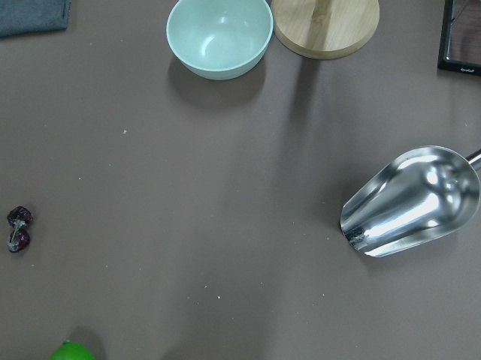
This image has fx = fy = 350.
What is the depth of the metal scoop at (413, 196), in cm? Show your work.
Physical size: about 9.7 cm
Edge pixels: (399, 156), (429, 240)
Size in pixels = sqrt((429 - 399)^2 + (240 - 156)^2) = 89 px
Depth = focal length * physical size / size in pixels = 350 * 9.7 / 89 = 38.1 cm
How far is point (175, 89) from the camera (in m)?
0.480
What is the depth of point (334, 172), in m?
0.429
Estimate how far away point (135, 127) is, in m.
0.468
